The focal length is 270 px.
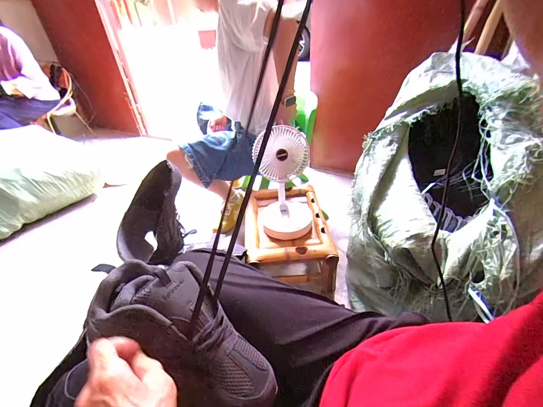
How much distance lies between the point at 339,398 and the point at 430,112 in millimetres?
722

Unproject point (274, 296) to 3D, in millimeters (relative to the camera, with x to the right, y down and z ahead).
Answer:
(5, 140, 410)

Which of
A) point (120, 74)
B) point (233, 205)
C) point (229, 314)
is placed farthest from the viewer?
point (120, 74)

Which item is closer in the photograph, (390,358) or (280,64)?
(390,358)

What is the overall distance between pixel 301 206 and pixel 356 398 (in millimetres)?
728

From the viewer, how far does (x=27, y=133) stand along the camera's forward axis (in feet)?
5.104

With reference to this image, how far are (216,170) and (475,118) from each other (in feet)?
2.632

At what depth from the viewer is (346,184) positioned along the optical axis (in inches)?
63.26

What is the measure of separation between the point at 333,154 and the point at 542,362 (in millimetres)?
1912

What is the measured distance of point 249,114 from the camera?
1.128m

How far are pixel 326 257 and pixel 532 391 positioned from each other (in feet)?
1.962

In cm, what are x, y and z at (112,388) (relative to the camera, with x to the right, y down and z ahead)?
(-12.4, 14.5, 21.1)

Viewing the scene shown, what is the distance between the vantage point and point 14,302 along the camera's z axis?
1008 millimetres

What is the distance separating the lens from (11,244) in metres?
1.281

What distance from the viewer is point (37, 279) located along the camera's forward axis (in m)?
1.085

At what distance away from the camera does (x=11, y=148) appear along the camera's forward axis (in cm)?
134.0

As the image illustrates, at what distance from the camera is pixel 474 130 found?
2.173 ft

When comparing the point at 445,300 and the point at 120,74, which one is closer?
the point at 445,300

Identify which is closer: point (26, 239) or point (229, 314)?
point (229, 314)

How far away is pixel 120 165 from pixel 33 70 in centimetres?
83.7

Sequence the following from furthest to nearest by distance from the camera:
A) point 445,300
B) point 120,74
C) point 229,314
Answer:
point 120,74 > point 445,300 > point 229,314

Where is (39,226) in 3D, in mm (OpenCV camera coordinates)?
(-1182, 118, 1380)

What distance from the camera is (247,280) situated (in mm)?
424
